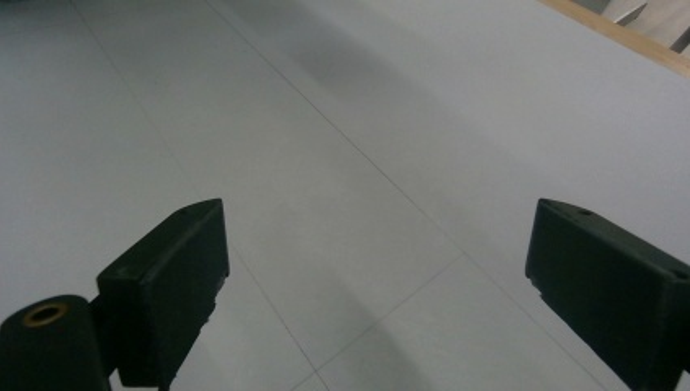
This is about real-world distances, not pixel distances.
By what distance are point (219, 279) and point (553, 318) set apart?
15.6 centimetres

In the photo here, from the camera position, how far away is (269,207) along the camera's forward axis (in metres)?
0.19

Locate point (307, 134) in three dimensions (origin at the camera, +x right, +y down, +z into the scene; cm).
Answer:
(-2.3, -3.8, 22.1)

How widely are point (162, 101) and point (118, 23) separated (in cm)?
10.2

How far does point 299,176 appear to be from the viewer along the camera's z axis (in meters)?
0.20

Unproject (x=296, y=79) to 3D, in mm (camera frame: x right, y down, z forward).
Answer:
(-35, -83, 251)

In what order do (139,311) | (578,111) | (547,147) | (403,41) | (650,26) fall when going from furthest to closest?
(650,26), (403,41), (578,111), (547,147), (139,311)

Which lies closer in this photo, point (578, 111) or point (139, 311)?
point (139, 311)

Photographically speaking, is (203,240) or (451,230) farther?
(451,230)

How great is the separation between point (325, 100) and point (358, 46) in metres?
0.07

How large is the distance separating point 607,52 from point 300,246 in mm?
337

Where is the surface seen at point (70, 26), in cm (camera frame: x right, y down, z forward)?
(-20.3, -12.5, 25.9)

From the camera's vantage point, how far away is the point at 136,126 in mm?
210

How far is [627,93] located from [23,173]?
1.361 ft

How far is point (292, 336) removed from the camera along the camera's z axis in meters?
0.15

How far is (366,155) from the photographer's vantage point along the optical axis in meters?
0.22

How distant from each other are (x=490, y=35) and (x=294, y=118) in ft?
0.69

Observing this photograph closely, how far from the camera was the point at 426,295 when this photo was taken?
0.17 meters

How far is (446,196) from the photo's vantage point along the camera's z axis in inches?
8.01

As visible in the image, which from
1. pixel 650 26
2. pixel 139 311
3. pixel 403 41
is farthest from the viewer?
pixel 650 26

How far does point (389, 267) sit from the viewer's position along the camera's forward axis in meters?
0.17

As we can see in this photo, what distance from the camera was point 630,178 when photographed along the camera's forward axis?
22.8 centimetres

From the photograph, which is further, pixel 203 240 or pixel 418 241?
pixel 418 241
